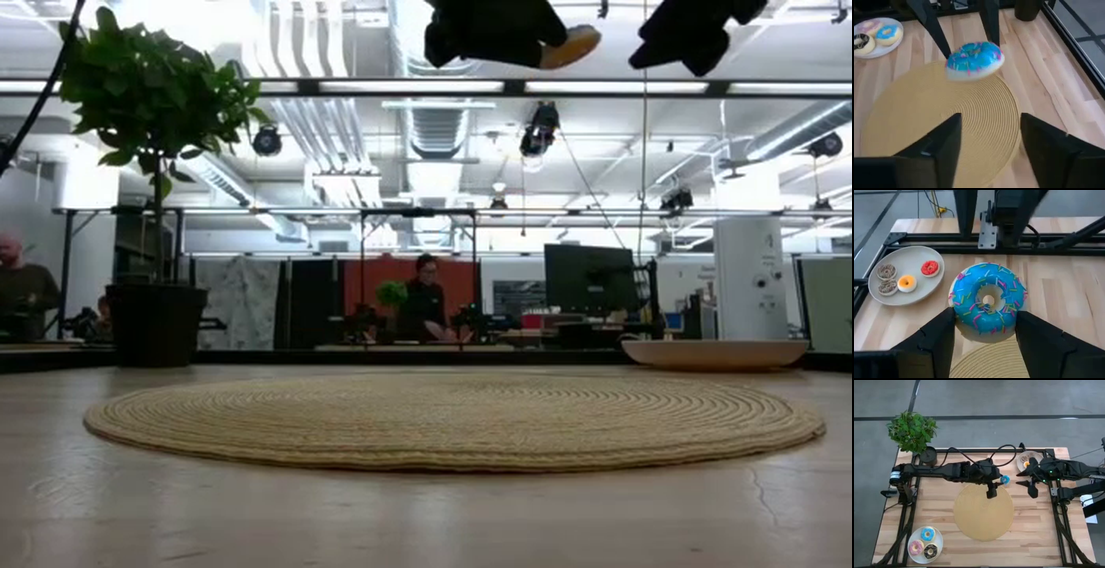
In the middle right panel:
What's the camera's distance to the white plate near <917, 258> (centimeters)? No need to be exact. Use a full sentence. The white plate near <917, 258> lies at roughly 50 centimeters from the camera.
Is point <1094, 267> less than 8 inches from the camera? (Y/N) N
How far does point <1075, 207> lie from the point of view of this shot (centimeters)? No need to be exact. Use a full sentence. From the lens, point <1075, 207> is about 204 centimeters away.
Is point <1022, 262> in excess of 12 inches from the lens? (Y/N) Y
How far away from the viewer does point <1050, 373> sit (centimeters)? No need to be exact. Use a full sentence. Along the camera's viewing axis, point <1050, 373> is 7 centimeters out.
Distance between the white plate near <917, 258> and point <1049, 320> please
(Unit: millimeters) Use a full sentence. The real-world distance between the white plate near <917, 258> and point <1049, 320> is approximately 376 millimeters.
